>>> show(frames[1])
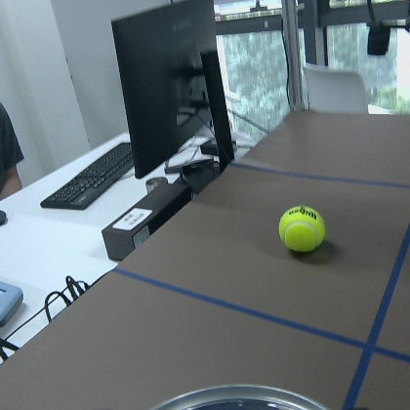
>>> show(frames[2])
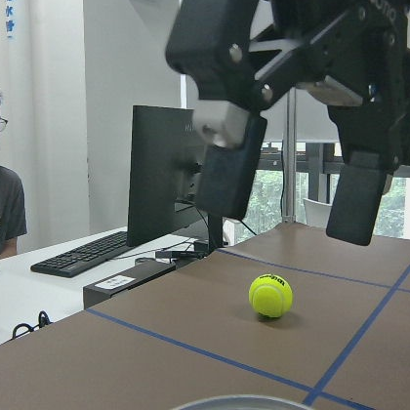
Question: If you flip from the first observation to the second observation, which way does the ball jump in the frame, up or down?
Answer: down

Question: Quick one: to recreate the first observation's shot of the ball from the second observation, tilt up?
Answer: no

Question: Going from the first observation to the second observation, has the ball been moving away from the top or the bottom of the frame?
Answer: the top

